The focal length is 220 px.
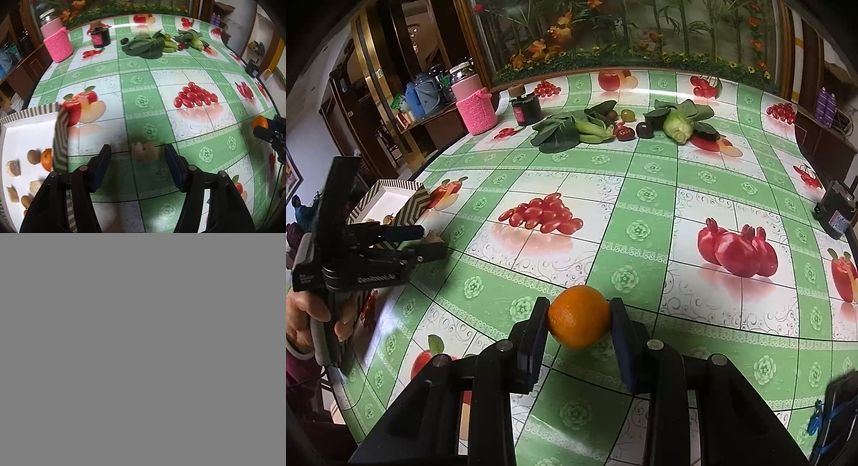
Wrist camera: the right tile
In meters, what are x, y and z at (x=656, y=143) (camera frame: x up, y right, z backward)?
(0.147, 0.112, -0.276)

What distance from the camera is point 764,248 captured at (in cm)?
15.2

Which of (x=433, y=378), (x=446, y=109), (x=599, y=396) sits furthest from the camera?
(x=446, y=109)

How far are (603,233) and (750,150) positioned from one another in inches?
11.57

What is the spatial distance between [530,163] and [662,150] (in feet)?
0.600

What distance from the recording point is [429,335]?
6.04 inches

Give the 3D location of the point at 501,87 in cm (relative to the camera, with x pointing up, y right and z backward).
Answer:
(98.2, -47.6, -104.2)

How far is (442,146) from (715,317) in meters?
1.875

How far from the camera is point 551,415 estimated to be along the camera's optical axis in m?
0.110

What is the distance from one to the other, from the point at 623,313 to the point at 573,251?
3.68 inches

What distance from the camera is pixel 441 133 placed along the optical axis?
4.050 ft

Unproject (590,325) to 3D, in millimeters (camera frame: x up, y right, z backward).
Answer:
(-38, 6, -101)

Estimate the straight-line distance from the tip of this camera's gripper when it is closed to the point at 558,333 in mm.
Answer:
29

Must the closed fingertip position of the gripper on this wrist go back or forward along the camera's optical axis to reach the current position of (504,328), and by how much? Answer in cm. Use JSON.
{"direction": "forward", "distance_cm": 2.4}

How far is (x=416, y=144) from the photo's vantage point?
148.1 centimetres

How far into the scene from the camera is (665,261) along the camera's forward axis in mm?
166

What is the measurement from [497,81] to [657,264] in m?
1.518

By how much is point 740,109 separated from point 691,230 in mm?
375

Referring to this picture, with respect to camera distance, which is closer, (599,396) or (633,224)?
(599,396)

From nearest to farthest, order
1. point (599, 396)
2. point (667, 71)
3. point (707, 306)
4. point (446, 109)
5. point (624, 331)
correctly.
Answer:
1. point (624, 331)
2. point (599, 396)
3. point (707, 306)
4. point (667, 71)
5. point (446, 109)

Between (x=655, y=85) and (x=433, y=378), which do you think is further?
(x=655, y=85)

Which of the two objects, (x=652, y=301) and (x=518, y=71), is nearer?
(x=652, y=301)

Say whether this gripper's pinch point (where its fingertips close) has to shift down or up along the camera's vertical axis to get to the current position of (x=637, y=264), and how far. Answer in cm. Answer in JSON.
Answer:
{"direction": "up", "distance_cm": 2.3}

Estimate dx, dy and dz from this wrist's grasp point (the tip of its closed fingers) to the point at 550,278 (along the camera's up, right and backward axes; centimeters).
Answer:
(1.1, -2.4, -4.5)

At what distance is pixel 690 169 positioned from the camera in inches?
9.03

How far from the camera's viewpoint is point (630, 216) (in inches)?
7.82

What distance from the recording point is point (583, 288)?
0.373ft
